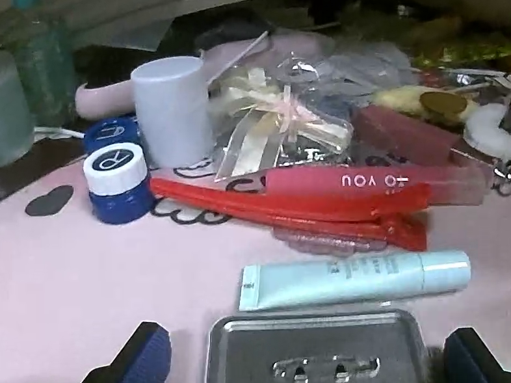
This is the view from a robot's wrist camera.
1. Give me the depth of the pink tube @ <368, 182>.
About 17.1 centimetres.
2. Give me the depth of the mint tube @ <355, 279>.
About 13.3 centimetres.
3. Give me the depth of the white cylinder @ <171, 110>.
About 18.5 centimetres.
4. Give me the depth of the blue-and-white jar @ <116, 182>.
About 15.8 centimetres.
